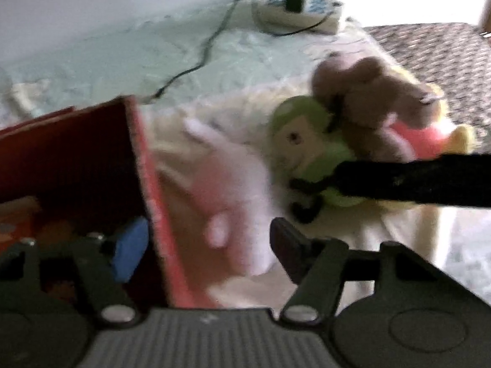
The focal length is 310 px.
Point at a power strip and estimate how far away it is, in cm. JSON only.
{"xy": [272, 11], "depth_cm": 53.4}
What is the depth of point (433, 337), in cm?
4.4
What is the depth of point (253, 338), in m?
0.052
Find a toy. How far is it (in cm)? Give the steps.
Pixel: (230, 185)
Edge pixels: (200, 211), (267, 168)
Apparent size = √((267 − 200)² + (211 − 168)²) = 80 px
True size ≈ 7.3 cm
Depth = focal length × true size ÷ apparent size = 310 × 7.3 ÷ 80 = 28.3 cm
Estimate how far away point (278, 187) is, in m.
0.334
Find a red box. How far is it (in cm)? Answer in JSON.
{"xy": [86, 162], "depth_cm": 29.0}
